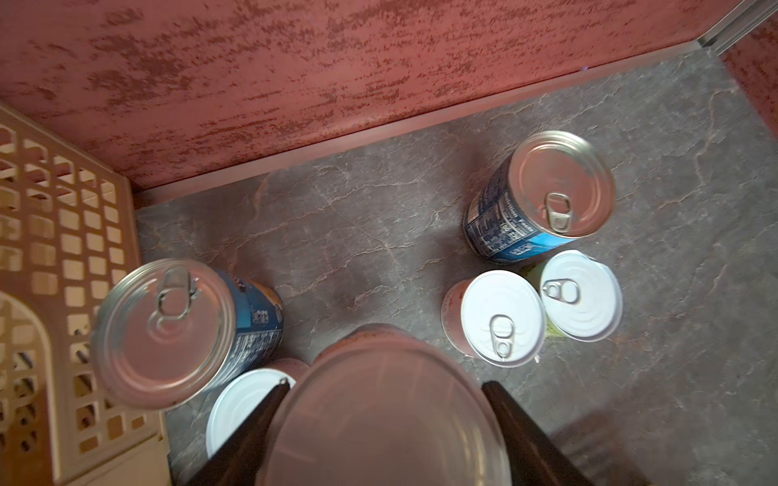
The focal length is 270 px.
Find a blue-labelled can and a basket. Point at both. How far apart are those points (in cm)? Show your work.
Blue-labelled can: pixel (547, 199), depth ≈ 21.1 cm
Basket: pixel (71, 436), depth ≈ 17.7 cm
Difference in the image plane ≈ 36.2 cm
Depth difference = 21.1 - 17.7 = 3.4 cm
Distance = √(difference in the image plane² + depth difference²) = √(36.2² + 3.4²) = 36.4 cm
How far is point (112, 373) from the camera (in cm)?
16.4
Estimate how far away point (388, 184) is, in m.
0.325
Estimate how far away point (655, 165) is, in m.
0.356
